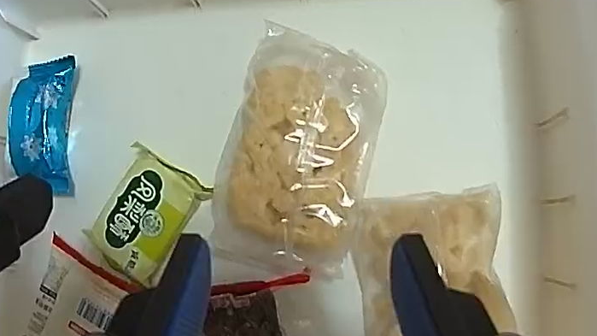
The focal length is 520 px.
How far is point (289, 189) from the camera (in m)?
0.23
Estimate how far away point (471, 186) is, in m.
0.24
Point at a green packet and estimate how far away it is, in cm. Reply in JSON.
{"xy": [149, 211], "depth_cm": 25.0}
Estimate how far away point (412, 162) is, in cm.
25.0
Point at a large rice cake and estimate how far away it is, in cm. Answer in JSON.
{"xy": [301, 151], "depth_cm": 22.7}
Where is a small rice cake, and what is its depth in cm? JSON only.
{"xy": [467, 238], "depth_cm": 21.0}
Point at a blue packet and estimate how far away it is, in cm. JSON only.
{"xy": [40, 121], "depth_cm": 26.3}
